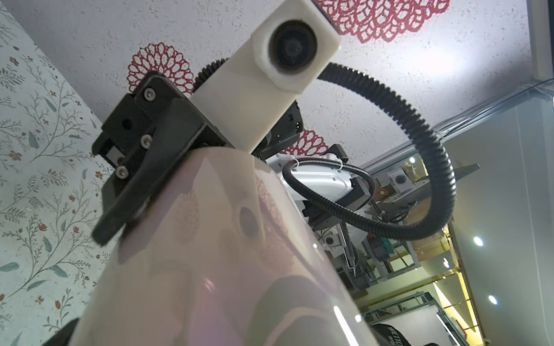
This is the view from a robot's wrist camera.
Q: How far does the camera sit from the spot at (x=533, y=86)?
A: 0.818 m
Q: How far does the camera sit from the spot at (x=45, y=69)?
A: 0.484 m
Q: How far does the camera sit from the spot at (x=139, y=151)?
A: 0.134 m
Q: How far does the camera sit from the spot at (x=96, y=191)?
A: 0.470 m
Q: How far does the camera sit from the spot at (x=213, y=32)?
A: 0.614 m
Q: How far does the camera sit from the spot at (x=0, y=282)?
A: 0.254 m
